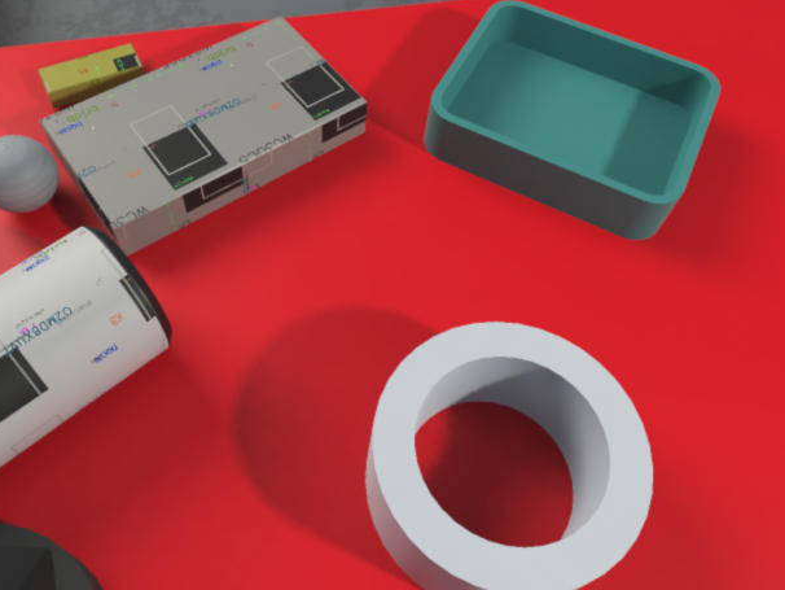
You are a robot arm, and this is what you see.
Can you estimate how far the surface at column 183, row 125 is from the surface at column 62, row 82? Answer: about 89 mm
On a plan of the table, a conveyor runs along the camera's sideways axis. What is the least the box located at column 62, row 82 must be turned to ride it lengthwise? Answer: about 29°
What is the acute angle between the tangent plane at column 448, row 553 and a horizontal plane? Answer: about 0°
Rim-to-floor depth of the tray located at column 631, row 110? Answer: about 27 mm
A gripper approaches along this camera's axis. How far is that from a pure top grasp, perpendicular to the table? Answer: about 31°
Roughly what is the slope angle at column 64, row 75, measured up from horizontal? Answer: about 0°
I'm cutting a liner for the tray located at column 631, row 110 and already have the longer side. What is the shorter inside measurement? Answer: about 105 mm
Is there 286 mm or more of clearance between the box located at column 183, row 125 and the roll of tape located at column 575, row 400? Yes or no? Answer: no
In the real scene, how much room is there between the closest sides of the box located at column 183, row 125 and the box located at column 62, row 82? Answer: about 21 mm
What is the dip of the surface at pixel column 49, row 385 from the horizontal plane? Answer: about 62°
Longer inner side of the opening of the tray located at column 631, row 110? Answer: about 132 mm
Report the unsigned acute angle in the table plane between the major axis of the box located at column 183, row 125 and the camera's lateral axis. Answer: about 38°
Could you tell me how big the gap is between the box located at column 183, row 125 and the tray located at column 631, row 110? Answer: about 35 mm
